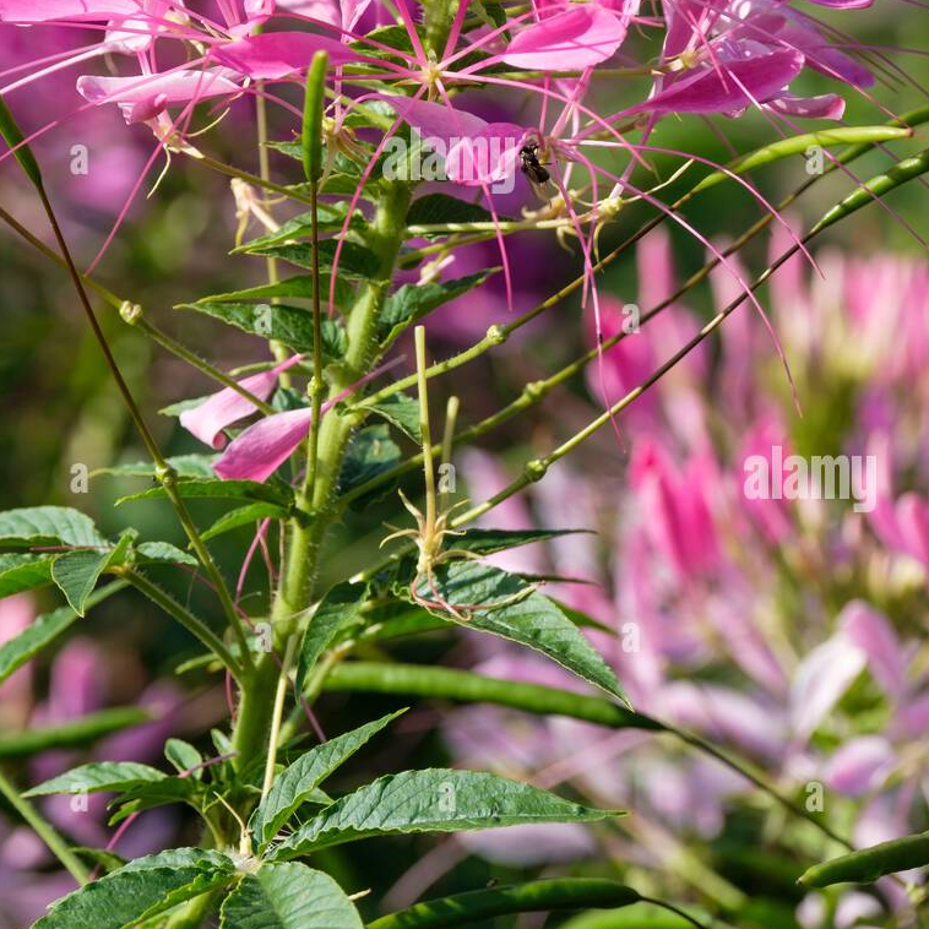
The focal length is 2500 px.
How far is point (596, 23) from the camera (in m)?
0.447
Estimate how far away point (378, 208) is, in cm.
48.3
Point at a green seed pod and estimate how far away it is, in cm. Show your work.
Location: (314, 120)
Endpoints: (311, 183), (316, 53)
Apparent size = √((316 − 311)² + (183 − 53)²) = 130 px
Physical size ≈ 2.1 cm
Depth = focal length × physical size ÷ apparent size = 2500 × 2.1 ÷ 130 = 40.4 cm
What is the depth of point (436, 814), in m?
0.418
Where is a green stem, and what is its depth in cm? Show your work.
Location: (322, 474)
Endpoints: (240, 771), (403, 183)
Apparent size = √((403 − 240)² + (771 − 183)²) = 610 px
Physical size ≈ 11.6 cm
Depth = focal length × physical size ÷ apparent size = 2500 × 11.6 ÷ 610 = 47.5 cm
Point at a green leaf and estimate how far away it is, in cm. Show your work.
Location: (434, 810)
Endpoints: (288, 834), (604, 810)
Apparent size = √((604 − 288)² + (834 − 810)²) = 317 px
Physical size ≈ 5.4 cm
Depth = focal length × physical size ÷ apparent size = 2500 × 5.4 ÷ 317 = 42.6 cm
